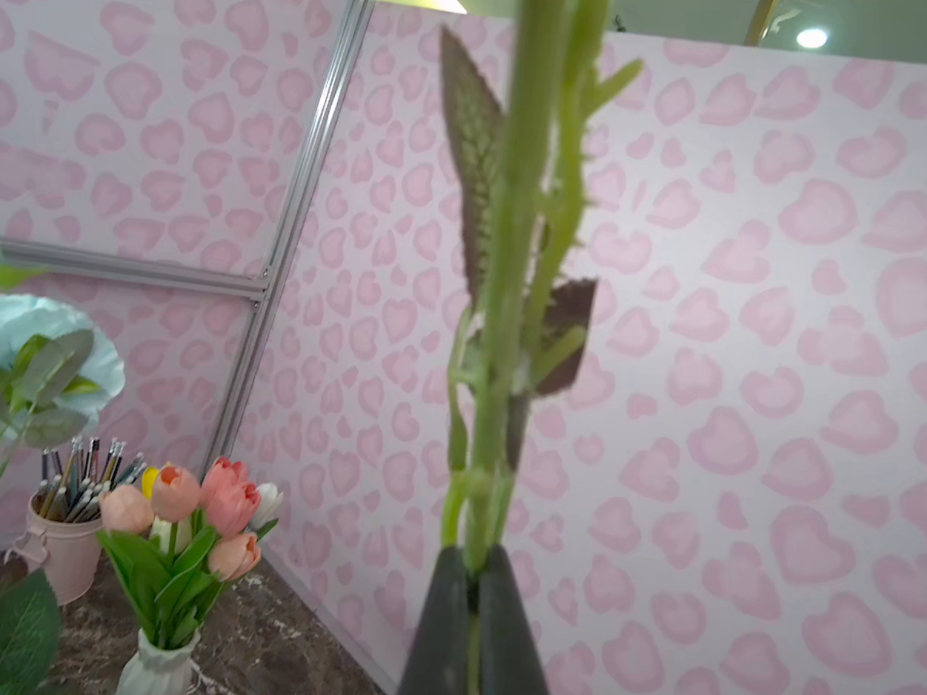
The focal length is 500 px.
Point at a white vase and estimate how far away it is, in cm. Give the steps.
Position in the image: (154, 682)
Edges: (121, 672), (186, 693)
Span in pixels = sqrt((186 - 121)^2 + (693 - 672)^2) = 68 px
Actual span: about 6.0 cm
Depth = focal length * actual span / span in pixels = 500 * 6.0 / 68 = 44.1 cm
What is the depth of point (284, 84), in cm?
86.8
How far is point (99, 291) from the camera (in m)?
0.750
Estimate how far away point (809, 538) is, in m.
0.521
